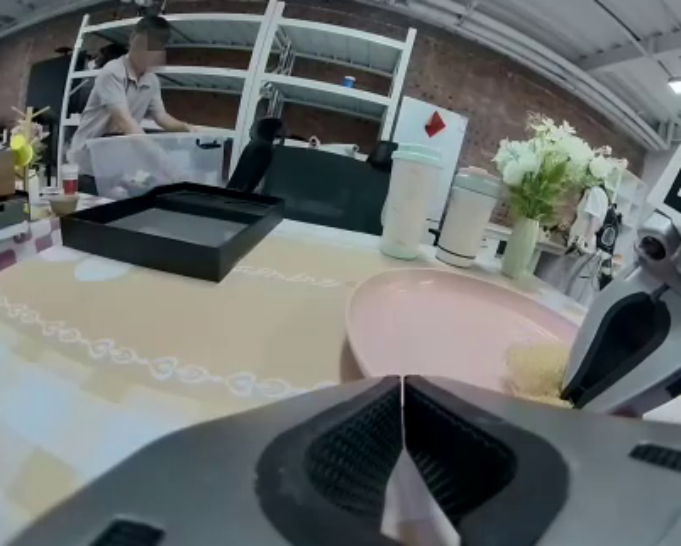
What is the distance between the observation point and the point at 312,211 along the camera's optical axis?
48.90 inches

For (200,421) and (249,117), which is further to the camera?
(249,117)

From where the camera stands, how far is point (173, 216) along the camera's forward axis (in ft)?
1.30

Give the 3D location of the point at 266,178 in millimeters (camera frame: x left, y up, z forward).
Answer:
(356, 433, 1169)

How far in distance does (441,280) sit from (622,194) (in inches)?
149.58

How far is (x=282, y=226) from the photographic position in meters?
0.49

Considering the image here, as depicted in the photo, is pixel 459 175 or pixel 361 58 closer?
pixel 459 175

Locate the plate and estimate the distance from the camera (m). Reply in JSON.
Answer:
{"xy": [442, 317], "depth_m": 0.247}

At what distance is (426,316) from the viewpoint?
245mm

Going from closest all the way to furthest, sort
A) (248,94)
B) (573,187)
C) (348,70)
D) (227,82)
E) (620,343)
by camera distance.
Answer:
(620,343) < (573,187) < (248,94) < (227,82) < (348,70)

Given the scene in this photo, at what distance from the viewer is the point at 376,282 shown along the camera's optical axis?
0.24 m

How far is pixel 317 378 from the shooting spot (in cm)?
16.6

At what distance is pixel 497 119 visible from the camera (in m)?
1.99

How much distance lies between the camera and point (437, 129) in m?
1.58

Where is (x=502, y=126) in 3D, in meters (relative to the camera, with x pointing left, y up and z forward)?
(-1.593, 1.509, 2.010)

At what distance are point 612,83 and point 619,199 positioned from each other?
147.0 cm

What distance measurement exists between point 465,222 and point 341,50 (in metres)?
2.06

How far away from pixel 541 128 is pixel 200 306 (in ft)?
1.65
